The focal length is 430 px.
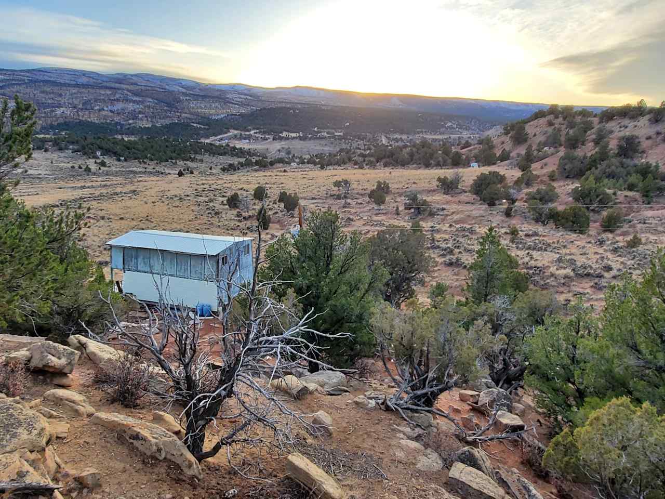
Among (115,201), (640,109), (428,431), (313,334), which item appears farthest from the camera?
(640,109)

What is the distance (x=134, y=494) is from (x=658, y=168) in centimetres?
4650

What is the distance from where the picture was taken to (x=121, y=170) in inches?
2261

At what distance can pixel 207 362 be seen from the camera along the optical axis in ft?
17.0

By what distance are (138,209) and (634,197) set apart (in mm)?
39329

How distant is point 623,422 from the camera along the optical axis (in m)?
5.58

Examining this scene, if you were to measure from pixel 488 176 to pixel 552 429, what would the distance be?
106ft

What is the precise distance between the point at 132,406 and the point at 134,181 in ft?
160

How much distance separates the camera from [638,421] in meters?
5.47

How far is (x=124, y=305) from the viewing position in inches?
531

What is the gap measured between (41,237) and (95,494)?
5.60 m

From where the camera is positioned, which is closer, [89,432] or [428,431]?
[89,432]

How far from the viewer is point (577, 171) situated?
4191 centimetres

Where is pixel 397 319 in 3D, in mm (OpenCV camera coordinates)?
(1321, 1426, 8781)

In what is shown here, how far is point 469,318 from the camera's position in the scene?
13.3m

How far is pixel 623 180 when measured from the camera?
36781 millimetres

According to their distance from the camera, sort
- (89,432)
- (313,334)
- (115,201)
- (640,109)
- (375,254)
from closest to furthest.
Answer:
(89,432) < (313,334) < (375,254) < (115,201) < (640,109)

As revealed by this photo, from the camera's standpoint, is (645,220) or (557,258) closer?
(557,258)

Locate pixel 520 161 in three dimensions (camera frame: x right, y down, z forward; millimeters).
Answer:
(20902, -9743, 48250)

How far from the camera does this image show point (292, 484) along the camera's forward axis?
16.5 feet

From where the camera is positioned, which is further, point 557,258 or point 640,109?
point 640,109

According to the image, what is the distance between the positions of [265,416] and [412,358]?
4605 millimetres

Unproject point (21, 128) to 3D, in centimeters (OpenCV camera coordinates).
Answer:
(-505, -196, 705)
